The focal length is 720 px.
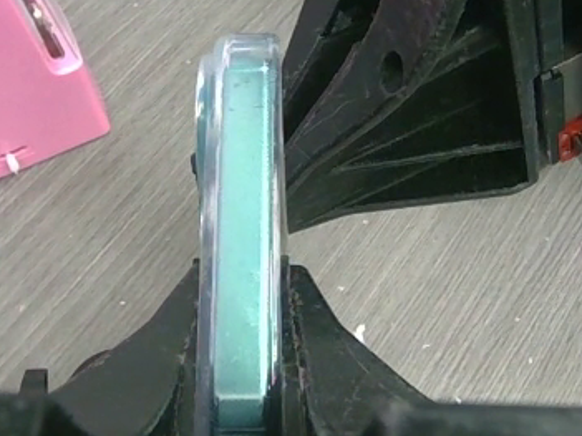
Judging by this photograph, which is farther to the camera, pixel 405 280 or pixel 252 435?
pixel 405 280

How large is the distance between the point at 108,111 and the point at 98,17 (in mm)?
74

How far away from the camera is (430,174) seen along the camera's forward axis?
196 millimetres

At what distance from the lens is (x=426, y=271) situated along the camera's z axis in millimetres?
425

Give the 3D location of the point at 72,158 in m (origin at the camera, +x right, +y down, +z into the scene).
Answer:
(-0.132, -0.036, 0.423)

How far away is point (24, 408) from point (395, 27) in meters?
0.124

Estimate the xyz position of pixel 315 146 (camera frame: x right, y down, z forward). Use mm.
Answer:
(6, -18, 178)

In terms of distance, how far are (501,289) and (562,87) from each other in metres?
0.289

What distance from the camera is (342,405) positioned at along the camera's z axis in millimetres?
78

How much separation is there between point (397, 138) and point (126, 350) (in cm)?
10.4

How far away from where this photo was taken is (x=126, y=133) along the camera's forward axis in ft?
1.428

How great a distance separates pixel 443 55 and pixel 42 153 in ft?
1.057

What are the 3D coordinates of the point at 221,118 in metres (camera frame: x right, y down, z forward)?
(-0.011, -0.015, 0.109)

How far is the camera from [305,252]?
0.419 m

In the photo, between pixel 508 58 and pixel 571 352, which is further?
pixel 571 352

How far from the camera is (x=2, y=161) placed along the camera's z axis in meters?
0.399

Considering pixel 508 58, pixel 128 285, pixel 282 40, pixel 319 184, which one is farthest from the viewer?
pixel 282 40

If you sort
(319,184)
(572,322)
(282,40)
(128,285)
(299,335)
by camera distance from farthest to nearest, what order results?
(282,40), (572,322), (128,285), (319,184), (299,335)

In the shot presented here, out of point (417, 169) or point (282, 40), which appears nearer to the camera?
point (417, 169)

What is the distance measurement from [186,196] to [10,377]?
13.9 centimetres

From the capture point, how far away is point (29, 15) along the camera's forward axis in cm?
34.1

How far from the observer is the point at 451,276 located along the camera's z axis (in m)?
0.426

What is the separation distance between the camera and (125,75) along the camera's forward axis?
0.451 m
